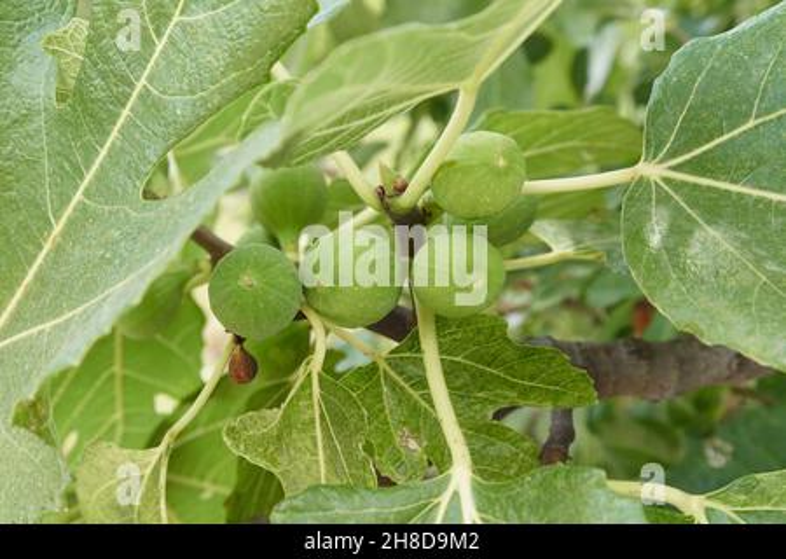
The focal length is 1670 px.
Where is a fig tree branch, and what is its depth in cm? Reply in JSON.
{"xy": [633, 364], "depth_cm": 78.4}
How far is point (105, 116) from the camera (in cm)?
60.5
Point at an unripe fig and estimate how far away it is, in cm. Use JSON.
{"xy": [351, 278], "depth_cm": 61.9}
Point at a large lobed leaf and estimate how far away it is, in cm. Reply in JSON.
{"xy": [486, 502], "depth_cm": 57.7}
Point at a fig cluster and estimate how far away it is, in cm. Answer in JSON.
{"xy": [374, 254], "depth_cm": 62.0}
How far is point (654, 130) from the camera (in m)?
0.644
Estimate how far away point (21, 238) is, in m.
0.604
